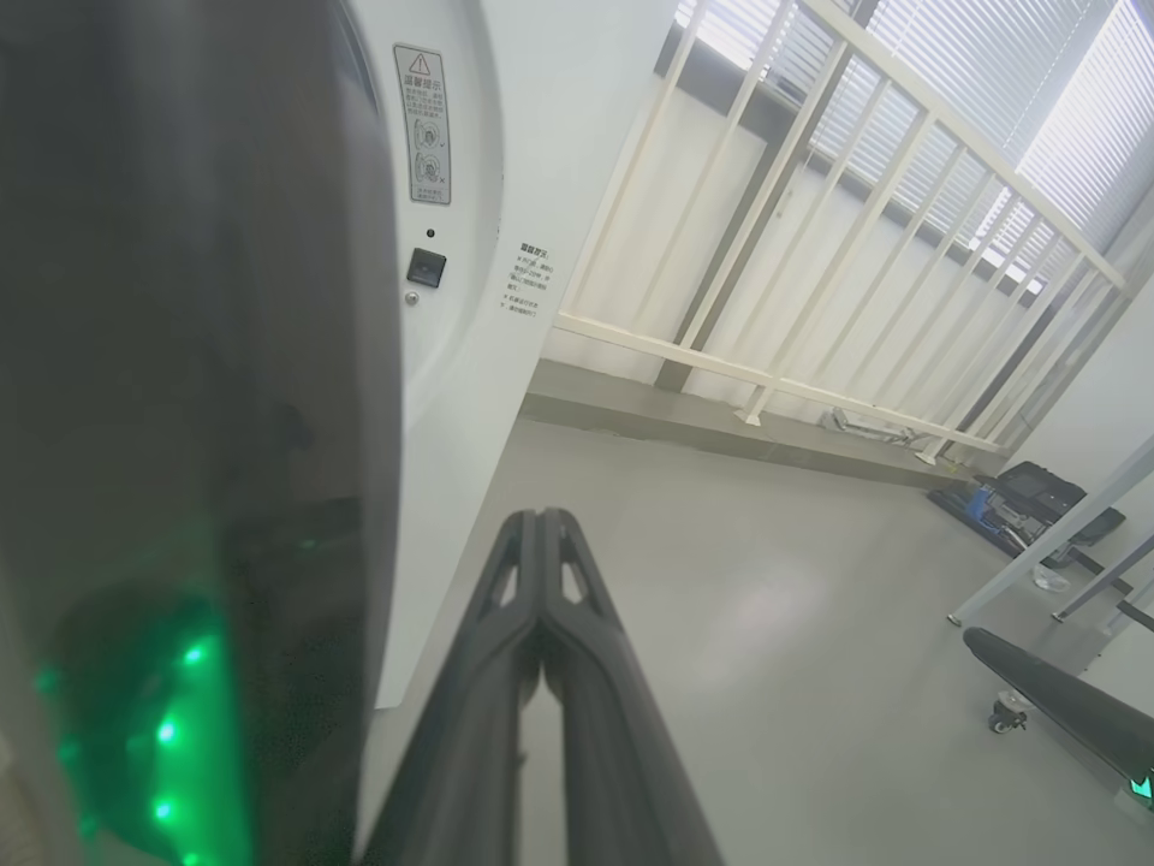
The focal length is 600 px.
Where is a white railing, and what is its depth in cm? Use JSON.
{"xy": [926, 332], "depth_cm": 170.8}
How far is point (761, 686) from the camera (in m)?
0.861
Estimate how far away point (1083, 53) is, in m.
1.479
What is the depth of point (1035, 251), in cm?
164.8
